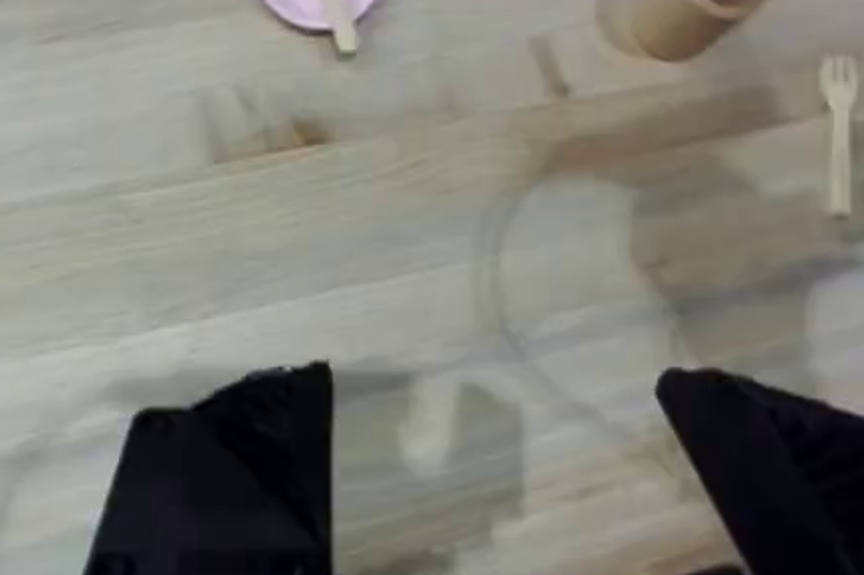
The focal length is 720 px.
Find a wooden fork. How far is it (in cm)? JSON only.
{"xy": [841, 78], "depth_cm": 50.0}
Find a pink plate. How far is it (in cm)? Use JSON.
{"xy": [304, 12], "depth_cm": 45.0}
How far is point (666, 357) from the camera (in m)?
0.47
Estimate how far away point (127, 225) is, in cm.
43.0
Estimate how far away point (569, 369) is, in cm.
45.6
